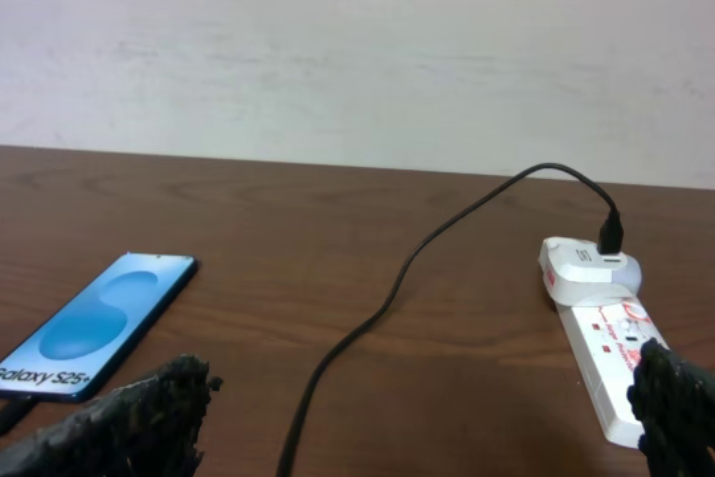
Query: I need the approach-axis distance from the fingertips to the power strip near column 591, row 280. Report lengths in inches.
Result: 8.7
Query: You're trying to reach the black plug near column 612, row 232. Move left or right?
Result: right
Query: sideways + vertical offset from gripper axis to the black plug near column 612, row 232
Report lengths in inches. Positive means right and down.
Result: (6.5, 2.8)
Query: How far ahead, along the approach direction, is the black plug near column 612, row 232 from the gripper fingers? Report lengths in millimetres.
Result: 251
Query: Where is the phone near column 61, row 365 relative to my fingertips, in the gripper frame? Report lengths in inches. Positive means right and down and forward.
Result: (-9.3, 5.0, 6.0)
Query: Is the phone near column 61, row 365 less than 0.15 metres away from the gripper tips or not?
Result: nope
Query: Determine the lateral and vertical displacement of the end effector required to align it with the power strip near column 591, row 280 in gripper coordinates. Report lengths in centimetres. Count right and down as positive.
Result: (14.1, 10.0)
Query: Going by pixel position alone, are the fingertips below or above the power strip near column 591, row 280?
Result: below
